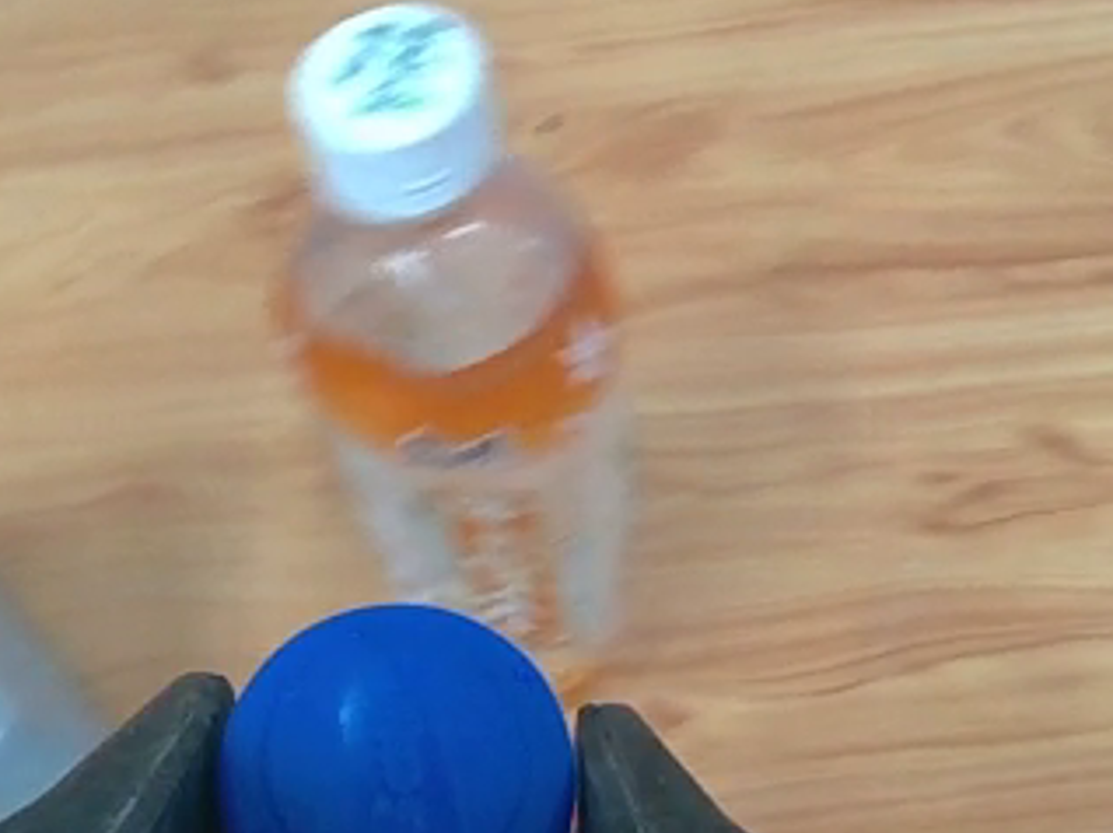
Versus the white cap seen at column 393, row 92, is the blue cap seen at column 397, row 792 closer or farther in camera depth? Closer
Measured from the camera's view, what's the offset of the orange bottle seen at column 470, row 411 from the blue cap seen at column 397, row 792 in left/right, up/down and forward/back? Right by 0.3in, then up by 1.7in, then forward by 6.1in
Quick one: in the image, is the blue cap seen at column 397, row 792 down or up from the white cap seen at column 393, row 92? Down
Is the orange bottle less than 1in wide? Return a boolean. False
